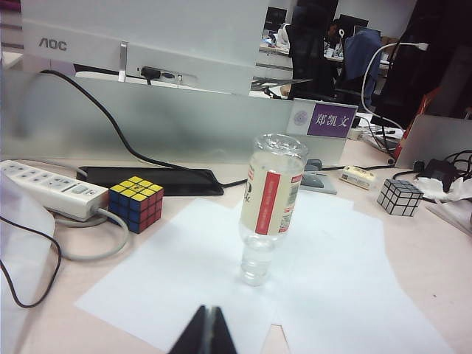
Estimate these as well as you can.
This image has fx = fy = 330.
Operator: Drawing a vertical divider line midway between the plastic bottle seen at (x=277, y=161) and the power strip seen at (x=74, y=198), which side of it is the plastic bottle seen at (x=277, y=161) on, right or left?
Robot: right
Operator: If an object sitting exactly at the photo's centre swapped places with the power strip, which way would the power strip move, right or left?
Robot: right
